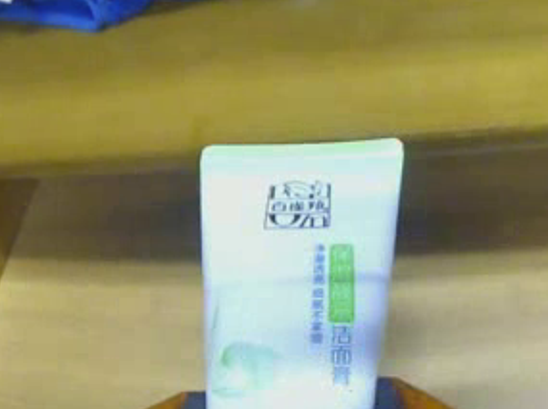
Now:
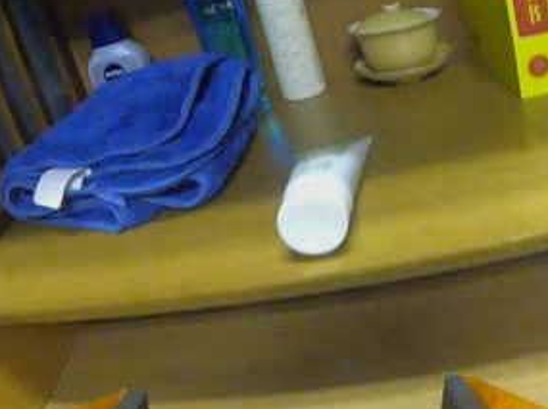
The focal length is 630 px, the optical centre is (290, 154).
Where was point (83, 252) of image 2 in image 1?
[48, 63]
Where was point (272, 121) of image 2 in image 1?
out of view
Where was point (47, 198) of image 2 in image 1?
out of view
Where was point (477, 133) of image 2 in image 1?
out of view
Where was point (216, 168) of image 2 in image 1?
out of view
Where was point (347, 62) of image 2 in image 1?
out of view
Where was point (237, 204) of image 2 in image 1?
out of view
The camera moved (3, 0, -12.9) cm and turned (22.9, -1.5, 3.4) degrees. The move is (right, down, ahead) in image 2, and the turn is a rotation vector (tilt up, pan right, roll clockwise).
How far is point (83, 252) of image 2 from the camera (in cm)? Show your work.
Match in image 1: (48, 63)
Lens distortion: too large to triangulate
Depth by eye ≈ 42.9 cm
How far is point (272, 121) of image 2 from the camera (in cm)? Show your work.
Match in image 1: out of view, so can't triangulate
Depth by eye ≈ 59.1 cm
